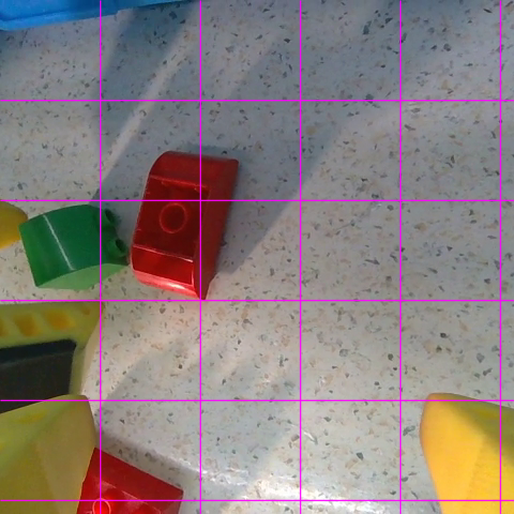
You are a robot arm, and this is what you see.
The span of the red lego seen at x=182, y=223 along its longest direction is 0.059 m.
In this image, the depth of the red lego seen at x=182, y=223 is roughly 0.174 m.
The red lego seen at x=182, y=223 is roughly 0.037 m across.
